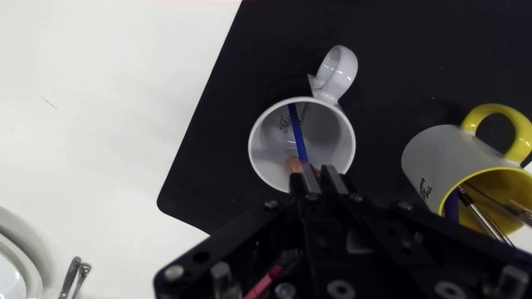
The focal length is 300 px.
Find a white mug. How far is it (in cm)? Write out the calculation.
Pixel: (447, 159)
Edge pixels: (402, 168), (522, 168)
Size in pixels = 522 - 402 = 120 px
Actual size: about 11.2 cm
Distance = focal length * actual size / size in pixels = 300 * 11.2 / 120 = 28.0 cm
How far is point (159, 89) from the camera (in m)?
0.346
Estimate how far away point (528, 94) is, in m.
0.311
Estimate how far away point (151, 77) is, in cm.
34.1
